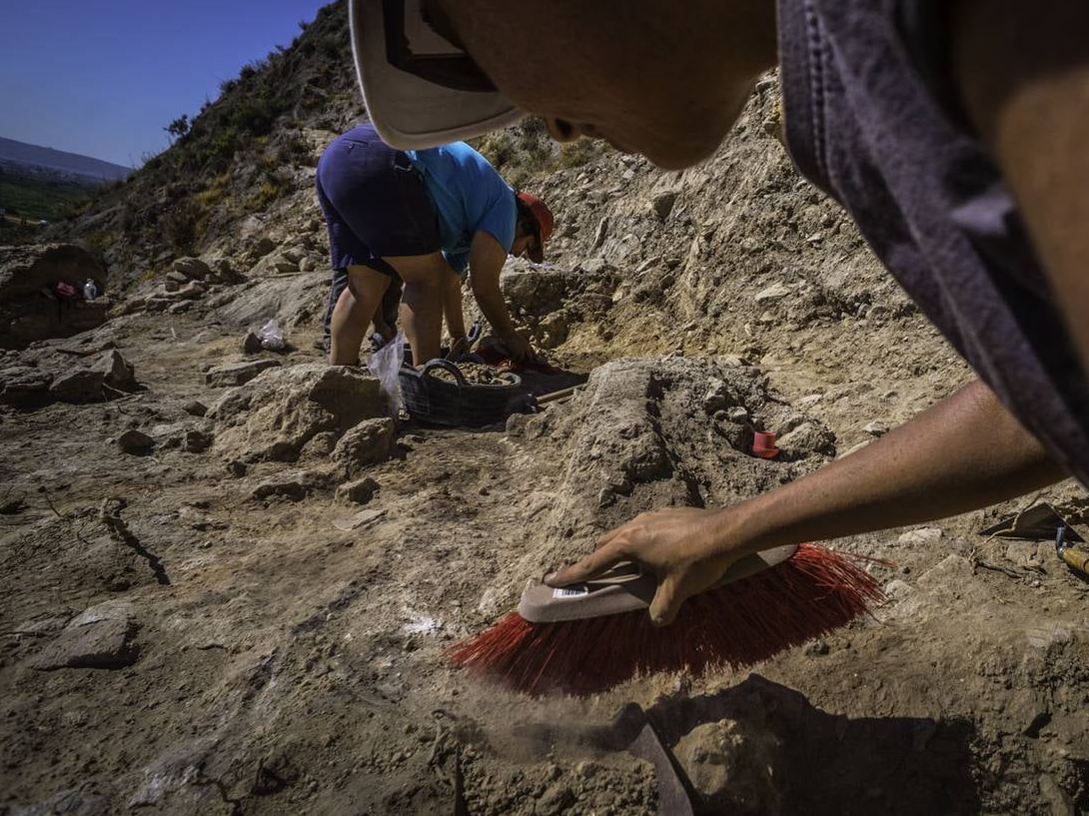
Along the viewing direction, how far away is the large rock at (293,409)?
approximately 2.15 m
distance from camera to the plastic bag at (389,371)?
approximately 2.51 m
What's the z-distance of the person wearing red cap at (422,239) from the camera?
approximately 2.69 m
